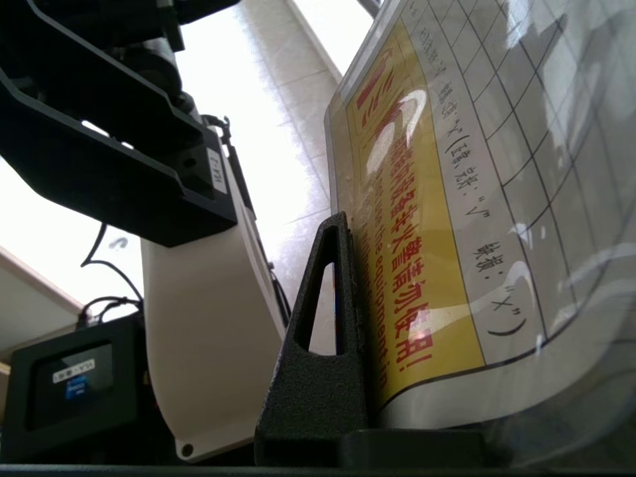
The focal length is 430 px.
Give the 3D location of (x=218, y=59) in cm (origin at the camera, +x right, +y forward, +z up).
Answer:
(-59.5, 256.4, 106.8)

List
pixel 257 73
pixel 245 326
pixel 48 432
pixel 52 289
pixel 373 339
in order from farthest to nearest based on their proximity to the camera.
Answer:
pixel 257 73 > pixel 52 289 > pixel 48 432 > pixel 245 326 > pixel 373 339

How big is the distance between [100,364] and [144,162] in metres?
0.306

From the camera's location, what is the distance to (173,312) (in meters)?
0.265

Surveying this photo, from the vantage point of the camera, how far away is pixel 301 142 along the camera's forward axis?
1.983m

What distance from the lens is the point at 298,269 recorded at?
1554 mm

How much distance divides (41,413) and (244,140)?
1747 millimetres

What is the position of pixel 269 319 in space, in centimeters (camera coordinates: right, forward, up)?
(-3.3, 29.1, -5.5)

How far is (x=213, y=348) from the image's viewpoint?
0.297 metres

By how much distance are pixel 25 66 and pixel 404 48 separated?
21.3 centimetres

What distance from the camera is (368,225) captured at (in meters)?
0.113

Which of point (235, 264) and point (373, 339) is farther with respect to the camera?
point (235, 264)

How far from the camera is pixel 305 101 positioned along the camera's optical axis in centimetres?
216.7

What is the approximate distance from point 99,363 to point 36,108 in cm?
33.0

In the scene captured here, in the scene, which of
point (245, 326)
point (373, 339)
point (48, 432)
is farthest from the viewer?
point (48, 432)

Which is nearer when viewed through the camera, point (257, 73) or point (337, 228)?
point (337, 228)

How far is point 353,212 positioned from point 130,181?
0.133 metres

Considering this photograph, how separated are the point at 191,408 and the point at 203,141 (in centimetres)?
21.5

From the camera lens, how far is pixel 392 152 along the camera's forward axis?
0.111m

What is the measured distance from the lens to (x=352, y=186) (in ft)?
0.424

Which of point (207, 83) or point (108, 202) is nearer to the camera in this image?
point (108, 202)

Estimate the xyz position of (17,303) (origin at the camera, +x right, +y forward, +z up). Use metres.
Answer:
(-0.860, 1.232, -0.185)

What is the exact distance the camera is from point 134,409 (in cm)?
40.3
